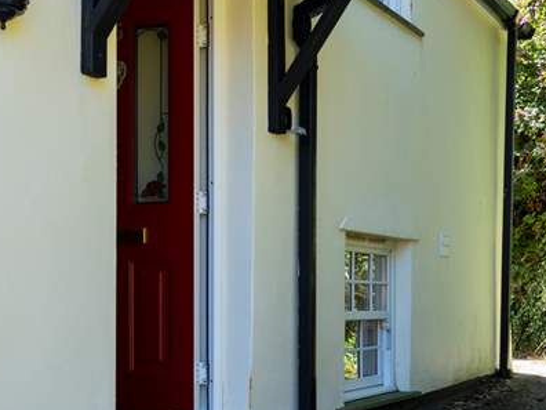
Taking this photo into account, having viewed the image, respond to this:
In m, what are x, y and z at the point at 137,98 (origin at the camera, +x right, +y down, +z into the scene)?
(-0.72, -0.59, 5.20)

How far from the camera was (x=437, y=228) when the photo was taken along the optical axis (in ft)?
25.0

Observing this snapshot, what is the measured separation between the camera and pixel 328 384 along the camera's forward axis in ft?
18.1

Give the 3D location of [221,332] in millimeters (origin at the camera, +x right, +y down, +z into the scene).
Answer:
(-245, 644, 4801)

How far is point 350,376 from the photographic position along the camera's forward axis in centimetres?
641

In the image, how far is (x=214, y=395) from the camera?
478cm

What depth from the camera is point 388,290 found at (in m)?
6.92

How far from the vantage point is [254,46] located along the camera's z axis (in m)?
4.91

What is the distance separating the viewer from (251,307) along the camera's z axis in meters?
4.85

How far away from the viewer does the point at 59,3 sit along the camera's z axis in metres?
3.63

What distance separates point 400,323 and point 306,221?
206 cm

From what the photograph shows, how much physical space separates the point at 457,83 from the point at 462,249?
1.54 meters

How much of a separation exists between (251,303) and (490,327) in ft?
16.1

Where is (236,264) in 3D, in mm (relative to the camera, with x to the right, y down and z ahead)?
(-173, 304, 4843)

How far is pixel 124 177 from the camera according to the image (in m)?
5.19

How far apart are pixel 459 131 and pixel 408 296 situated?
76.4 inches
